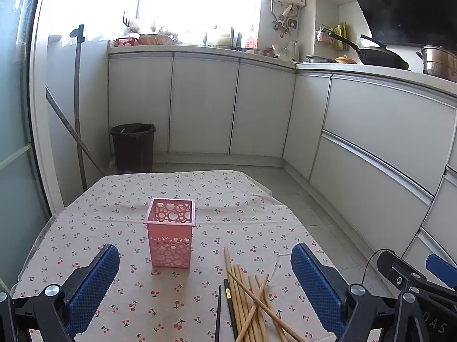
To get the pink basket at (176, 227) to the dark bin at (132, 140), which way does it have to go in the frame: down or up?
up
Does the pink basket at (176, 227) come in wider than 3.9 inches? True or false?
False
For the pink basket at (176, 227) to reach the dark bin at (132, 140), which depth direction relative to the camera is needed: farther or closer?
farther
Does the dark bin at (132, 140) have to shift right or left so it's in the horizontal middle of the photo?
right
